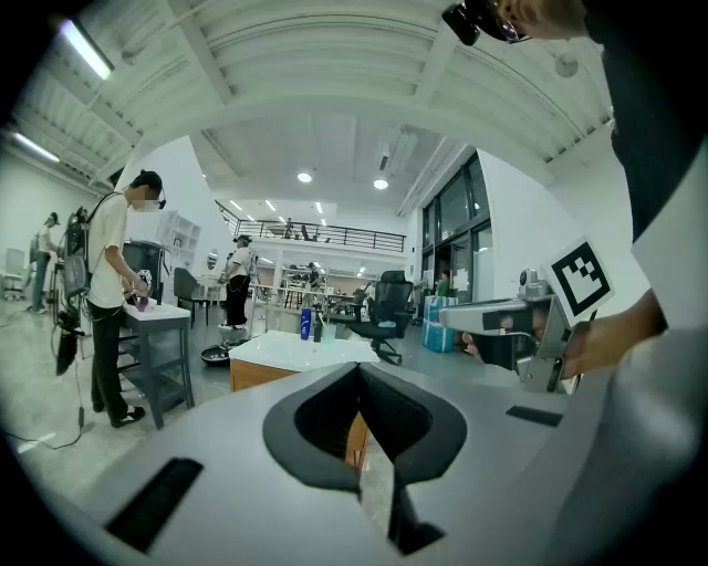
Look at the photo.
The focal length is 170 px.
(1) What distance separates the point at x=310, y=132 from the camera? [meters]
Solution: approximately 3.79 m
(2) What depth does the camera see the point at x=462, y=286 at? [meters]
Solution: approximately 3.44 m
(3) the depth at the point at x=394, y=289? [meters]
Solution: approximately 1.99 m
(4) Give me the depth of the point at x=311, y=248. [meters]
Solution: approximately 6.01 m
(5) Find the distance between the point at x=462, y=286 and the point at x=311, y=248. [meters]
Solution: approximately 5.02 m
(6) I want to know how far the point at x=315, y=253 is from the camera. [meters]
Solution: approximately 6.10 m
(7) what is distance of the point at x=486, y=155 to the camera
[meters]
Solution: approximately 2.21 m
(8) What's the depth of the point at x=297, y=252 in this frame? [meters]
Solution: approximately 6.10 m
